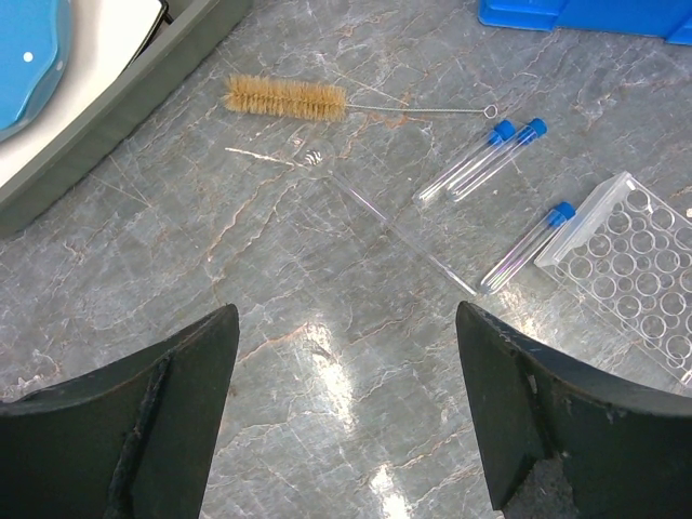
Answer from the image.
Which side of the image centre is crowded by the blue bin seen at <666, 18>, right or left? right
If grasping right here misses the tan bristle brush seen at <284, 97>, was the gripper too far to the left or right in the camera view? right
